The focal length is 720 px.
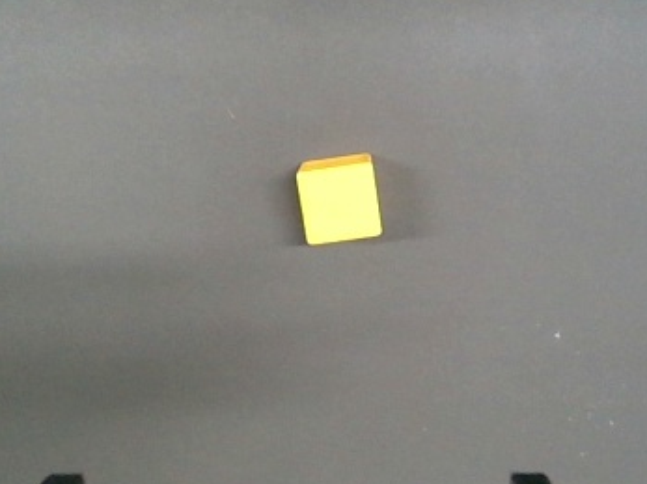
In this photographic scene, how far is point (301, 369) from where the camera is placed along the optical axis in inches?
21.99

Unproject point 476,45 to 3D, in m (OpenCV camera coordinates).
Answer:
(0.106, -0.137, 0.500)

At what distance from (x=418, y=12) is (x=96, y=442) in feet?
1.35

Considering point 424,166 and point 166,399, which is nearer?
point 424,166

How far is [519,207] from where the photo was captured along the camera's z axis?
524 millimetres

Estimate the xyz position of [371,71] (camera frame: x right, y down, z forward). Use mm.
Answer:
(34, -119, 506)

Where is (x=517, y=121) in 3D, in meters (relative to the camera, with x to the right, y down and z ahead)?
(0.138, -0.085, 0.511)

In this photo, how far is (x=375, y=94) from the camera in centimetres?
50.9

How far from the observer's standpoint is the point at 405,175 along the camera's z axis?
0.52 metres

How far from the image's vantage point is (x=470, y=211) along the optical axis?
1.727 ft

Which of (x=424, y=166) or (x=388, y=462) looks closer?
(x=424, y=166)

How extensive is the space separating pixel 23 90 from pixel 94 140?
0.06m

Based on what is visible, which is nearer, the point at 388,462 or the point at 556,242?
the point at 556,242

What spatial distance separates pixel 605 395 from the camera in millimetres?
556

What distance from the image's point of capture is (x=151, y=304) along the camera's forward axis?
0.55 meters

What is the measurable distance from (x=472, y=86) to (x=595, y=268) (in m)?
0.16

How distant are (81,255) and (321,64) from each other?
0.750 ft

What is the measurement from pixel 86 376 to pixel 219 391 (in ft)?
0.34

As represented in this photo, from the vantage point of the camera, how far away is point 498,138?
51.4cm

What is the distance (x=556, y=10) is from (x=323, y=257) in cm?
23.9

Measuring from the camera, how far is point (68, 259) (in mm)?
544
